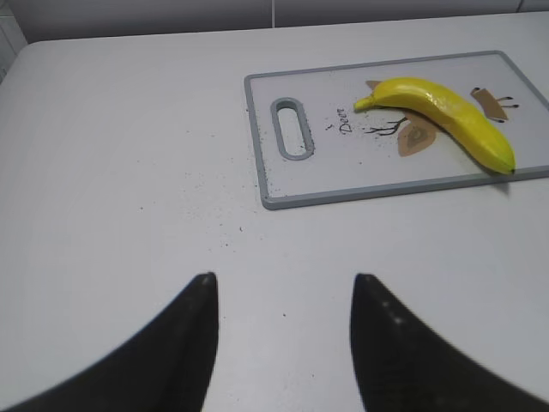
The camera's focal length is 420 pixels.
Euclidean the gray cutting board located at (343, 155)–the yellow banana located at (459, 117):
0.130 m
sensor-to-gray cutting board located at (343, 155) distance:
0.464 m
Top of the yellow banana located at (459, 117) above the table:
0.040 m
